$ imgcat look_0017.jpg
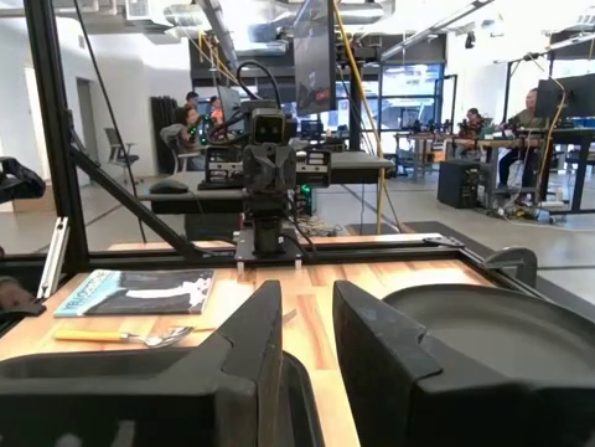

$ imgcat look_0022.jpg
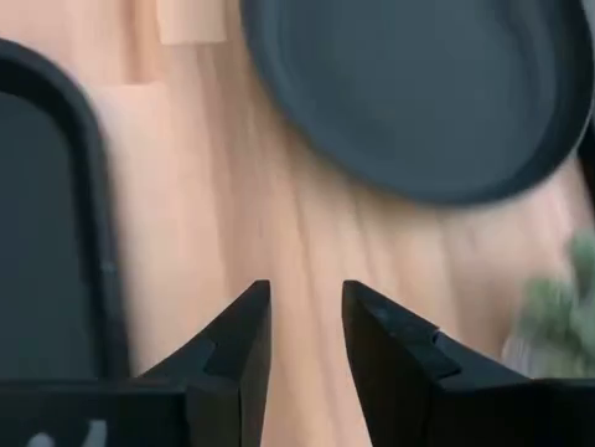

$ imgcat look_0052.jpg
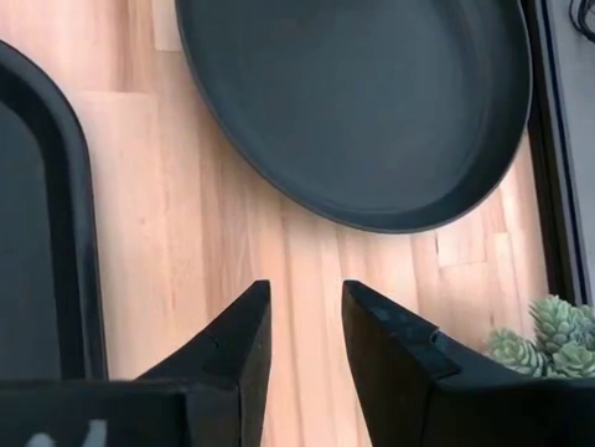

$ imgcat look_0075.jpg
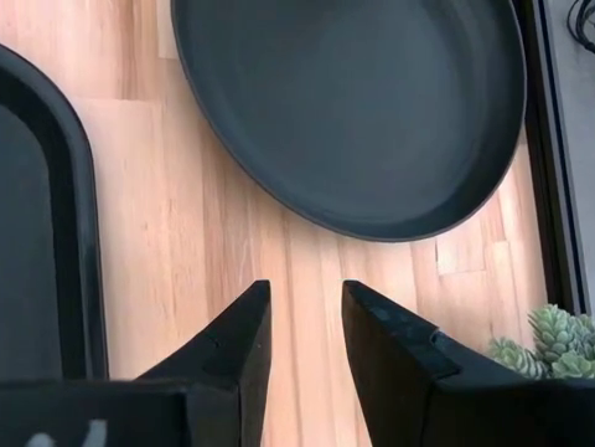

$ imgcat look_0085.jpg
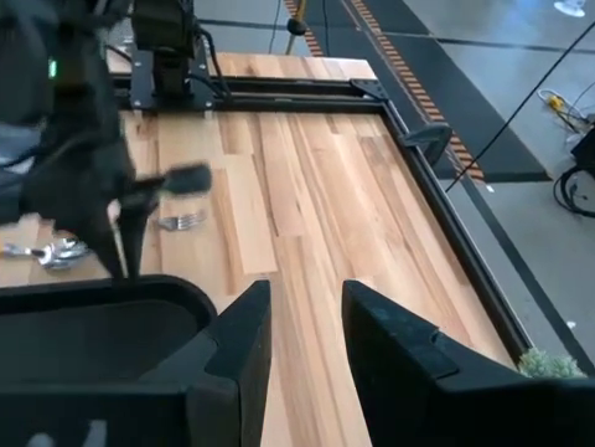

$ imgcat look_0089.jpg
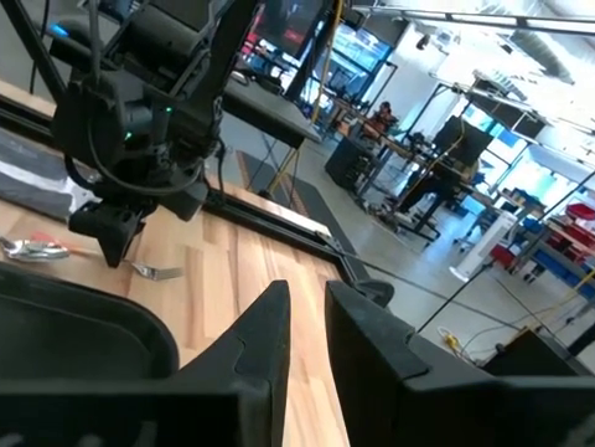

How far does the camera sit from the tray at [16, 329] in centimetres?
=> ~32.6 centimeters.
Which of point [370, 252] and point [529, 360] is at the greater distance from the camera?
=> Point [370, 252].
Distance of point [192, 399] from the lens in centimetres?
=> ~3.4 centimeters.
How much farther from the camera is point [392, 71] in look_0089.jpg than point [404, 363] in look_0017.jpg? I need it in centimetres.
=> 534.6 centimeters.
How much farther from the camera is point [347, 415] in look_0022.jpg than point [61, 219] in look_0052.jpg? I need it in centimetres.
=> 4.9 centimeters.
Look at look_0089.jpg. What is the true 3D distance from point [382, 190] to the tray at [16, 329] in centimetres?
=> ~489.8 centimeters.
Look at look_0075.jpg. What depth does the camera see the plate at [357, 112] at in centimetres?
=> ~27.8 centimeters.
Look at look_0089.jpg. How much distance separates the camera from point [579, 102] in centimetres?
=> ~505.4 centimeters.
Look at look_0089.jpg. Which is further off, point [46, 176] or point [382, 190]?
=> Point [382, 190].
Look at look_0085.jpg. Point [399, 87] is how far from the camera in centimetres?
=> ~247.9 centimeters.
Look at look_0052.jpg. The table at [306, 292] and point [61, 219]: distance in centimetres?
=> ~14.4 centimeters.
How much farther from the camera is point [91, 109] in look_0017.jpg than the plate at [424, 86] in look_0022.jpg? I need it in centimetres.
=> 499.5 centimeters.
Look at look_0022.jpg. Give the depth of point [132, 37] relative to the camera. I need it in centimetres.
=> ~24.3 centimeters.
